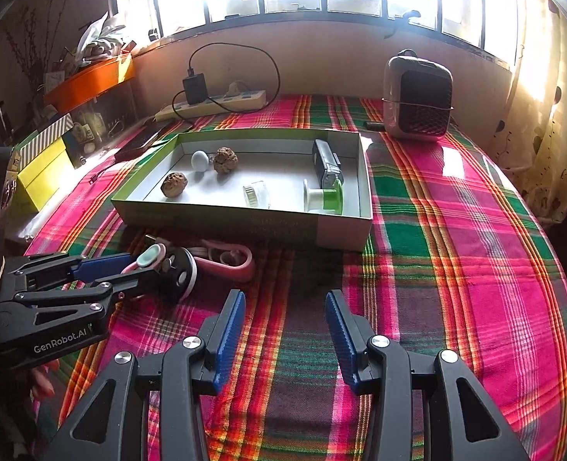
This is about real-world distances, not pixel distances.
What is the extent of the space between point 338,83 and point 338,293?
0.540 m

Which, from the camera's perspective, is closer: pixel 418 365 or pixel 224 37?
pixel 418 365

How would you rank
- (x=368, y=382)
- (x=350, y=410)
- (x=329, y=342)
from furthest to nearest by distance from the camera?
(x=329, y=342) → (x=350, y=410) → (x=368, y=382)

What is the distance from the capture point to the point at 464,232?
183 millimetres

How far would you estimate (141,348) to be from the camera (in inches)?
5.15

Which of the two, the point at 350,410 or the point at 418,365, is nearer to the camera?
the point at 418,365

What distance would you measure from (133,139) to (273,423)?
0.515m

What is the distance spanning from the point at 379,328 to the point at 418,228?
0.341ft

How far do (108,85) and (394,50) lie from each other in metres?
0.674

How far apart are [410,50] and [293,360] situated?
440 millimetres

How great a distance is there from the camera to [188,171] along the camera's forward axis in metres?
0.279

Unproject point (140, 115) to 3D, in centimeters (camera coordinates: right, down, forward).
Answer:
(-42.1, -34.2, 55.2)

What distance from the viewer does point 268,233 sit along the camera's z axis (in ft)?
0.598

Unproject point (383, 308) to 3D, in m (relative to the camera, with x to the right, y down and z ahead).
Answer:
(0.067, 0.052, 0.145)

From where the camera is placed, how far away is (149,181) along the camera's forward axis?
251 mm

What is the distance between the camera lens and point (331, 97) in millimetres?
490

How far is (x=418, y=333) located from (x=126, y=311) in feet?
0.707

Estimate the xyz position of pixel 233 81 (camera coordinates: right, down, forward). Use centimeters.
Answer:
(-12.5, -37.3, 50.4)

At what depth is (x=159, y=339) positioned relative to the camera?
0.137 meters

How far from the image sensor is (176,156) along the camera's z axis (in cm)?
29.5

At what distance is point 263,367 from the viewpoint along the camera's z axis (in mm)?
124

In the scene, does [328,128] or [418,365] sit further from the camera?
[328,128]

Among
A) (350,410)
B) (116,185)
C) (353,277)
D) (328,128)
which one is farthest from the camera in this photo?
(328,128)
